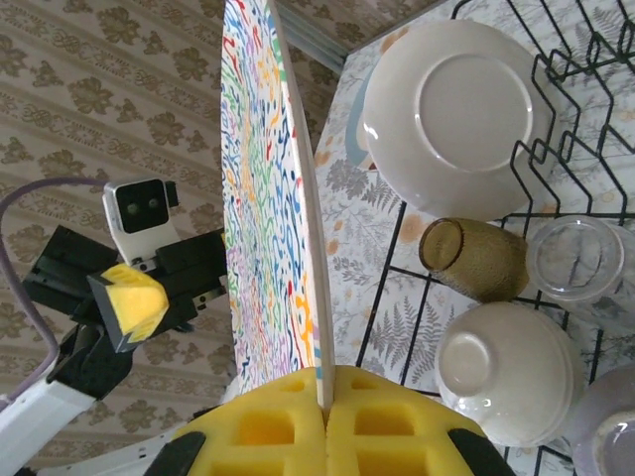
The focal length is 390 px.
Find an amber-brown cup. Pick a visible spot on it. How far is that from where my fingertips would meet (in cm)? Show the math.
Where the fingertips would meet: pixel (325, 385), depth ≈ 9.3 cm
Amber-brown cup: pixel (474, 257), depth ≈ 31.3 cm
Ahead = object depth − fingertip depth = 31.3 − 9.3 = 22.0 cm
Right of the fingertips ≈ 12.4 cm
Down from the fingertips ≈ -2.0 cm
Straight-line distance = √(ahead² + right² + down²) = √(22.0² + 12.4² + (-2.0)²) = 25.3 cm
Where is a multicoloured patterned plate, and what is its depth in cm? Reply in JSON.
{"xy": [274, 237], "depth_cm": 15.2}
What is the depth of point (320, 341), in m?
0.075
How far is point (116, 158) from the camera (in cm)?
72.3
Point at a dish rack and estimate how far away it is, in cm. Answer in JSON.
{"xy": [573, 68], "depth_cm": 39.4}
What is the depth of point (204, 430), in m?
0.063
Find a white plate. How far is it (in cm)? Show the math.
Location: (452, 98)
Edges: (421, 210), (492, 28)
Size in pixels = √((492 − 421)² + (210 − 28)²) = 195 px
True size ≈ 18.8 cm
Distance = focal length × true size / size in pixels = 390 × 18.8 / 195 = 37.6 cm
